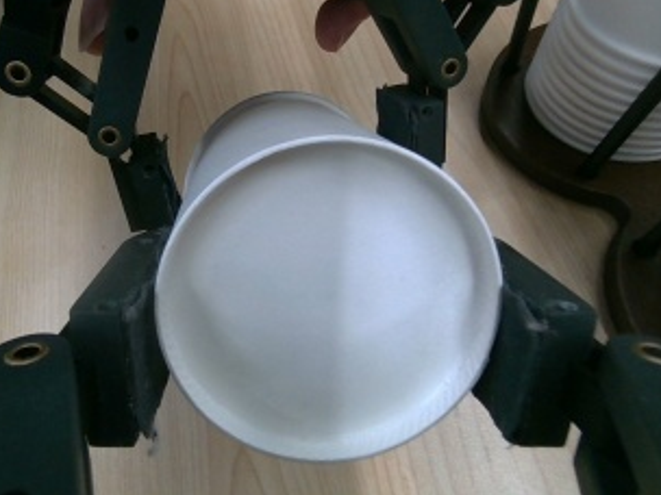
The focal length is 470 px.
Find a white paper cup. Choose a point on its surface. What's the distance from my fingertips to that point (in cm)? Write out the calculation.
Where the fingertips would meet: at (308, 263), depth ≈ 11.2 cm
White paper cup: at (331, 276), depth ≈ 7.5 cm
Forward = object depth - fingertip depth = 7.5 - 11.2 = -3.7 cm
Right of the fingertips ≈ 0.1 cm
Down from the fingertips ≈ 0.0 cm
Total distance = √(forward² + right² + down²) = √((-3.7)² + 0.1² + 0.0²) = 3.7 cm
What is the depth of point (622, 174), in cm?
19.3
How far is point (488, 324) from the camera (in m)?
0.08
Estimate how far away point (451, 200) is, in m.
0.07
